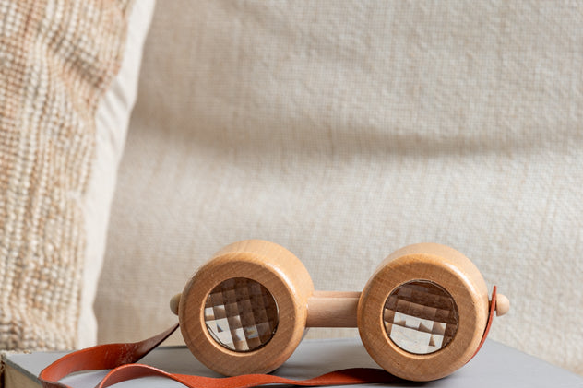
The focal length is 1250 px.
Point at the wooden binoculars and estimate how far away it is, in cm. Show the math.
Location: (386, 312)
Edges: (171, 307), (505, 310)
Size in the image = √((505 − 171)² + (310 − 307)²) = 334 px
Real size ≈ 13.1 cm
Depth = focal length × real size ÷ size in the image = 1250 × 13.1 ÷ 334 = 49.0 cm
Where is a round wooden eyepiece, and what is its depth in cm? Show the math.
Location: (422, 311)
Edges: (395, 374), (454, 249)
Size in the image = √((454 − 395)² + (374 − 249)²) = 138 px
Real size ≈ 5.4 cm
Depth = focal length × real size ÷ size in the image = 1250 × 5.4 ÷ 138 = 48.9 cm
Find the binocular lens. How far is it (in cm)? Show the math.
Location: (421, 317)
Edges: (386, 301), (456, 333)
Size in the image = √((456 − 386)² + (333 − 301)²) = 77 px
Real size ≈ 3.0 cm
Depth = focal length × real size ÷ size in the image = 1250 × 3.0 ÷ 77 = 48.7 cm
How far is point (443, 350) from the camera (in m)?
0.479
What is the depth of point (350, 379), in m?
0.494
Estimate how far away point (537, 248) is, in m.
0.641
